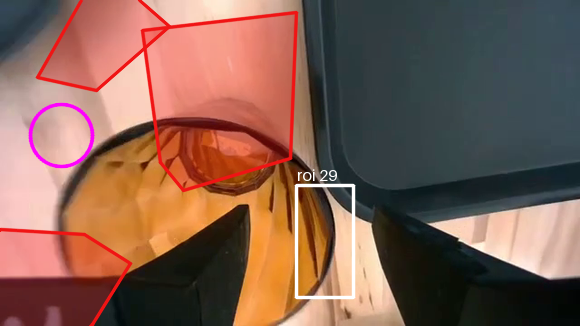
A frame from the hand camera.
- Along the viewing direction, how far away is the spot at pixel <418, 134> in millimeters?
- About 208 mm.
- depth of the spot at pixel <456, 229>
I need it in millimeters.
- 247 mm or so.
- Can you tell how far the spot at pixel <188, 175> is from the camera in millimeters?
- About 132 mm from the camera.
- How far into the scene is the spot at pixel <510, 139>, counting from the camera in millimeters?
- Roughly 218 mm from the viewpoint.
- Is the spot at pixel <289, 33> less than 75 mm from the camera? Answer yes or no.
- No
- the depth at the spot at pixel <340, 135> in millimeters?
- Looks like 201 mm.
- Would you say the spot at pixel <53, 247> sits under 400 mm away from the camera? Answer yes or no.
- Yes
